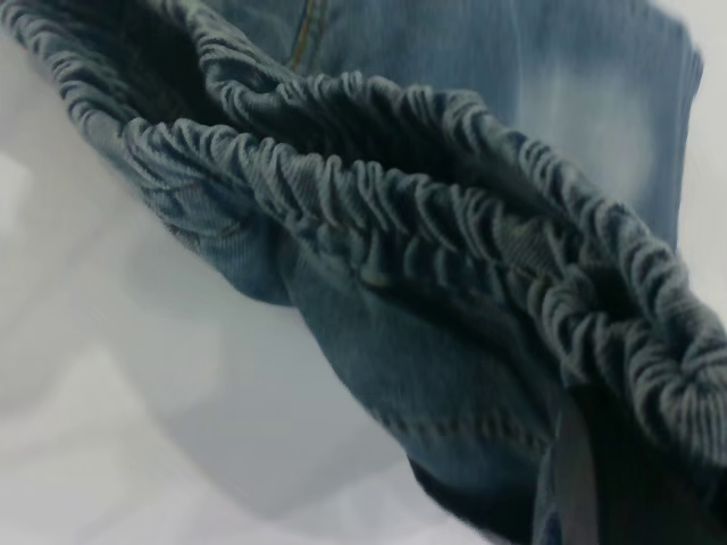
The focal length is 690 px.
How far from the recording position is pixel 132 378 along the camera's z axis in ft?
0.823

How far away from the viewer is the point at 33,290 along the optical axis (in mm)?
224

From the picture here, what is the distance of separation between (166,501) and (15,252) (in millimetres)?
110

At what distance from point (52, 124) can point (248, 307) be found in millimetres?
98

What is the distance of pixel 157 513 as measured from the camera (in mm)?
266

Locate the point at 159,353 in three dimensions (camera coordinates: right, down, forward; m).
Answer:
(-0.078, 0.027, 0.257)

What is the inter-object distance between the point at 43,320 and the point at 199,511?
10.1 cm

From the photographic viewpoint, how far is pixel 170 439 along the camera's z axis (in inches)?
10.45

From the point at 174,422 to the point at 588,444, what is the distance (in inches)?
7.79

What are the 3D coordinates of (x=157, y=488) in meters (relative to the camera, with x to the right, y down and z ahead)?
(-0.081, 0.079, 0.264)

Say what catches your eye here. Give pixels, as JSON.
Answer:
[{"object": "ruched waistband", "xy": [454, 217]}]

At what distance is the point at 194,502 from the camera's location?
27.7 cm

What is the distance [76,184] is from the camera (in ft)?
0.749

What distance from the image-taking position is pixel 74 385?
23.7 cm

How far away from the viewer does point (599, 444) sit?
0.331ft
